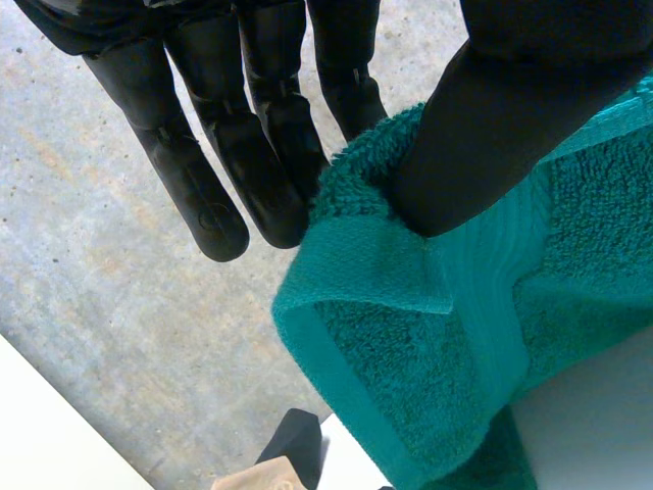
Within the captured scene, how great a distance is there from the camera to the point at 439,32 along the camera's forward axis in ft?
2.309

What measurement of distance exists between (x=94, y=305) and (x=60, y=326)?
56 millimetres

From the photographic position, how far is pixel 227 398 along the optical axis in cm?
63.0

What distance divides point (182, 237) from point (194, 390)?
24.0 cm

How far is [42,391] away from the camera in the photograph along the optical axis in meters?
0.569

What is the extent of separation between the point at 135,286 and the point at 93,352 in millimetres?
117

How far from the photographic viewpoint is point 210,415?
2.052 feet

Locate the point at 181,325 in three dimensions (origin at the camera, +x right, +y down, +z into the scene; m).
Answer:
(-0.229, 0.120, 0.624)

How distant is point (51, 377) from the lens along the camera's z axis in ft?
1.948

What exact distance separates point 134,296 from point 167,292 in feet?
0.165

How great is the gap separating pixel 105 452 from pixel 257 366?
24.5 centimetres

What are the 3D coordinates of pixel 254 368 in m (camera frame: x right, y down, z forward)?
(-0.116, 0.191, 0.638)

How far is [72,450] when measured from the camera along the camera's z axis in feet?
1.799

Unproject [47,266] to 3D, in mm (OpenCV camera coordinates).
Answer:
(-423, 28, 600)

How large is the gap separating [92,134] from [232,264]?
294 millimetres

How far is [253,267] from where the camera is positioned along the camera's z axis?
0.643 metres

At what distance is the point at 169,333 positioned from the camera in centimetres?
62.1

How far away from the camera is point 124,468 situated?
0.584m

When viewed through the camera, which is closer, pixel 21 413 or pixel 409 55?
pixel 21 413
